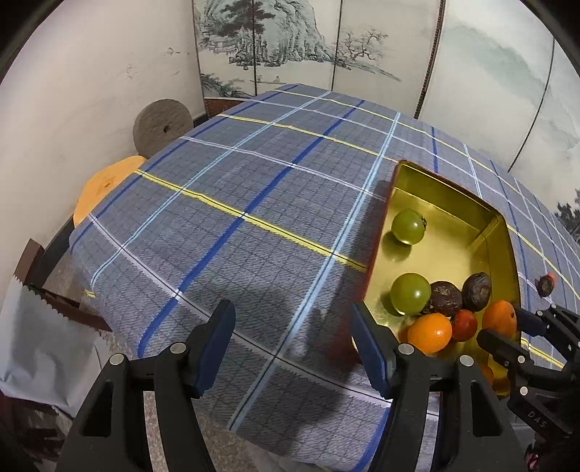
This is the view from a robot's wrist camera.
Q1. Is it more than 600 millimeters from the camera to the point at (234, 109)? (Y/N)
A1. N

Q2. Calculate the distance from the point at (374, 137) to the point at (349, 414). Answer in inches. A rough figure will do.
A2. 17 inches

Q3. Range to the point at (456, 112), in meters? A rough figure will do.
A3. 0.57 meters

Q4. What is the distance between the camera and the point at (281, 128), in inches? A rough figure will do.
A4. 14 inches

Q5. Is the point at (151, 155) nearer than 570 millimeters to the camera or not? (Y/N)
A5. N

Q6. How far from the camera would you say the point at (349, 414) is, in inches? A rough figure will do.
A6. 5 inches

